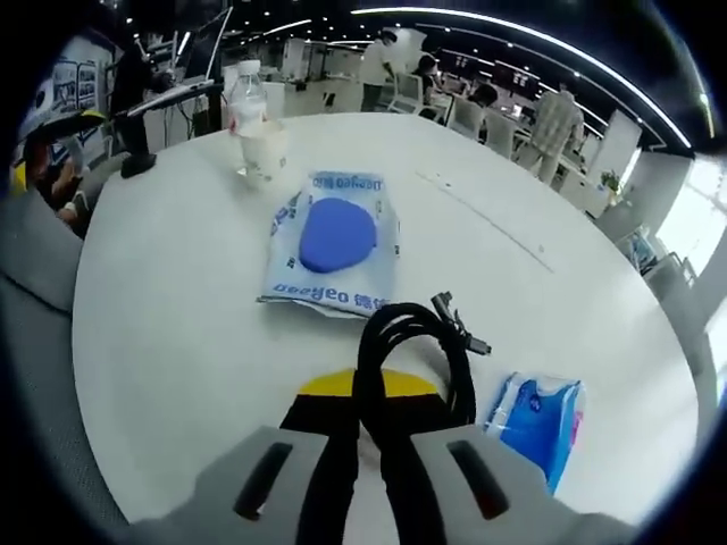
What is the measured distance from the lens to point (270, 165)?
0.841 feet

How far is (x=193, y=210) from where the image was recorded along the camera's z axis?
240 millimetres

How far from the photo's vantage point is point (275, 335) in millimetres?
163

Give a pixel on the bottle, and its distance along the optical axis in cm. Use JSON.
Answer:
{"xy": [248, 100], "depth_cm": 23.4}

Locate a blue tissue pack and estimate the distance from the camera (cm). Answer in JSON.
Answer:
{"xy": [534, 413], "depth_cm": 13.2}

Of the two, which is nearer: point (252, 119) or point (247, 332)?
point (247, 332)

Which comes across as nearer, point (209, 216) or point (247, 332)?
point (247, 332)

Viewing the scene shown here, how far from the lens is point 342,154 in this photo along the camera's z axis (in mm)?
411

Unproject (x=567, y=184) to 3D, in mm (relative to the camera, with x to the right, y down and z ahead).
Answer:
(2272, -956, 1919)

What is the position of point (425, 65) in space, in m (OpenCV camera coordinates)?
(0.648, -2.306, 1.950)

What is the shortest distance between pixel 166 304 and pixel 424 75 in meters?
3.022

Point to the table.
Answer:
(159, 295)

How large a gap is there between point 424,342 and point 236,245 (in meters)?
0.197

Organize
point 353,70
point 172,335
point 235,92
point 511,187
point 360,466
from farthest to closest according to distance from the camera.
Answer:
point 353,70, point 511,187, point 235,92, point 172,335, point 360,466

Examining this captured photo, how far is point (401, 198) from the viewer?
330 mm

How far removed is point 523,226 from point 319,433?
439mm

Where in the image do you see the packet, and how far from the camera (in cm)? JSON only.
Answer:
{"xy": [336, 241], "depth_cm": 22.5}

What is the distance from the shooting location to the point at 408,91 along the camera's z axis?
2.231 metres

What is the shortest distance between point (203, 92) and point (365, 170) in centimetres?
60.1

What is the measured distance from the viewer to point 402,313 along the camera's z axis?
153mm

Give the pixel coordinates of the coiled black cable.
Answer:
[411,341]

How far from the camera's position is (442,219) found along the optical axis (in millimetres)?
312
